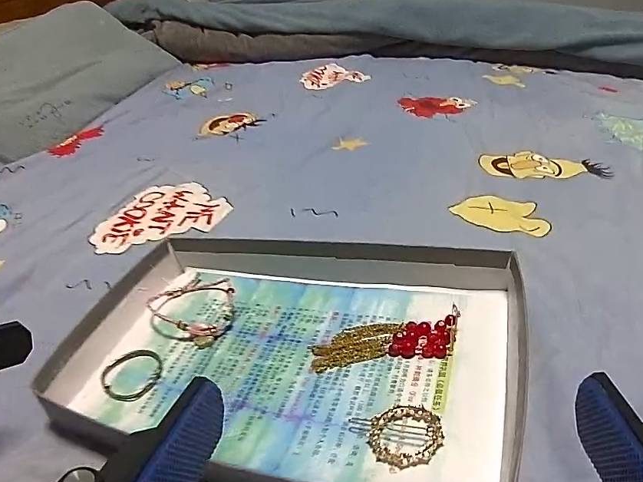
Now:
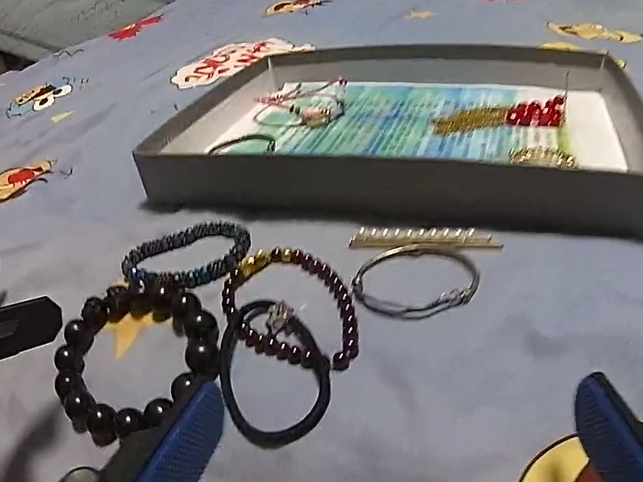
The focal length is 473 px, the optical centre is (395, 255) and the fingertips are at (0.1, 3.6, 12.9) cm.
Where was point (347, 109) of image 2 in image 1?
[235, 320]
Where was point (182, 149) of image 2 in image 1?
[72, 378]
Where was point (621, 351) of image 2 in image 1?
out of view
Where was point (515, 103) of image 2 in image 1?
[405, 319]
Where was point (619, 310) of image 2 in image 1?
out of view
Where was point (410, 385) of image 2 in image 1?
out of view
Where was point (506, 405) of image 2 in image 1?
out of view
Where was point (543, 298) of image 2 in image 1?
out of view
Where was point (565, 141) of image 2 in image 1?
[445, 384]
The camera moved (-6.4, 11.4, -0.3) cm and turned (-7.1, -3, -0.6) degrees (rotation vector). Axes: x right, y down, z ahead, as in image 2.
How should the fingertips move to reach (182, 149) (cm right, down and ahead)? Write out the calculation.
Same point in image 1: (72, 378)
Lens distortion: too large to triangulate
Estimated depth ~ 29.6 cm
Right of the camera ~ -14.6 cm
Down from the camera ~ -7.3 cm
Offset = (right, down, depth) - fingertips = (-14.6, -7.3, 29.6) - (0.1, 3.6, 12.9) = (-14.7, -10.9, 16.7) cm
Between the fingers? no
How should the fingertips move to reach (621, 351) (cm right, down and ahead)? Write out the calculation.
Same point in image 1: out of view, so can't triangulate
Estimated depth ~ 15.1 cm
Right of the camera ~ 8.0 cm
Down from the camera ~ 3.4 cm
Offset = (right, down, depth) - fingertips = (8.0, 3.4, 15.1) - (0.1, 3.6, 12.9) = (7.9, -0.2, 2.2) cm
Between the fingers? no
